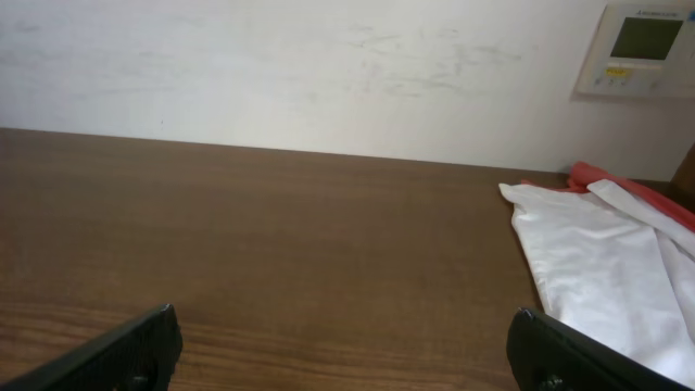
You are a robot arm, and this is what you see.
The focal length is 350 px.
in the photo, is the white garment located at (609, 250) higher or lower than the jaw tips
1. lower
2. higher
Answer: 2
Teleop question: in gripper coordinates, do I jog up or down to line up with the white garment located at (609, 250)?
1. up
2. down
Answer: 2
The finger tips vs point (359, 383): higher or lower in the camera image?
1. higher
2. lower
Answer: 1
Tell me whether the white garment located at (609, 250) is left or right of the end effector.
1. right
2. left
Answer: 1
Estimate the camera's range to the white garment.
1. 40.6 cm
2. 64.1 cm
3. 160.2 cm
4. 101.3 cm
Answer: 1
